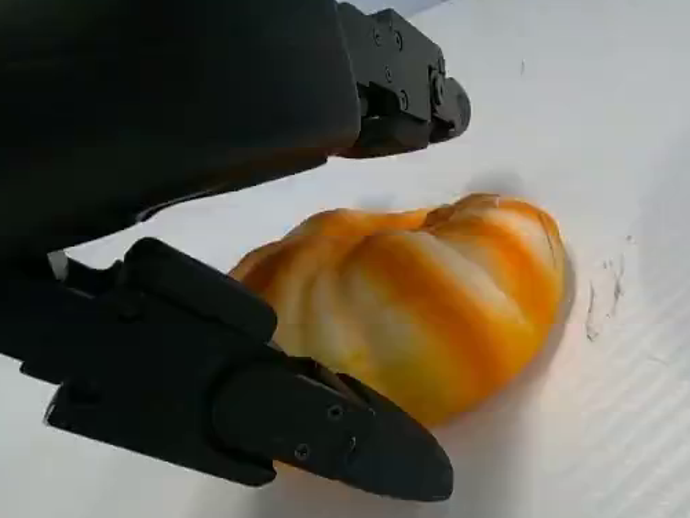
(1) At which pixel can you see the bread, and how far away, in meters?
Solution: (431,301), 0.129 m
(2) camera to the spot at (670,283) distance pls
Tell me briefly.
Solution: That's 0.134 m.
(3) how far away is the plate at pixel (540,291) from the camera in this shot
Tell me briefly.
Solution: I can't answer that: there isn't a plate in the photo.
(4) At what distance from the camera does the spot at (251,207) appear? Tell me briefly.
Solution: Roughly 0.319 m from the viewpoint.
